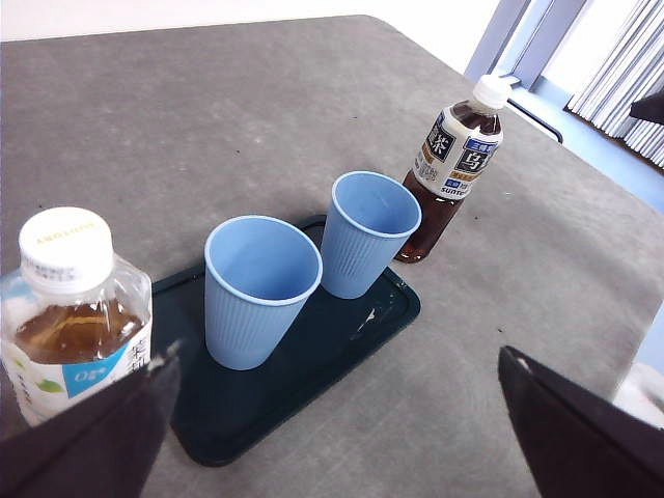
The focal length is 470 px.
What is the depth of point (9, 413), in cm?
31.8
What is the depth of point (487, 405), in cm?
44.6
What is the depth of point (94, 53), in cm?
63.1
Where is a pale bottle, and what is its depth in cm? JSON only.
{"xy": [67, 312], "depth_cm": 18.6}
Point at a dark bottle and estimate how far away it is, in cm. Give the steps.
Position in the image: (453, 156)
Edge pixels: (420, 149), (475, 180)
Size in pixels = sqrt((475 - 420)^2 + (180 - 149)^2) = 63 px
Real size: about 6.2 cm
Depth = focal length * real size / size in pixels = 470 * 6.2 / 63 = 46.3 cm
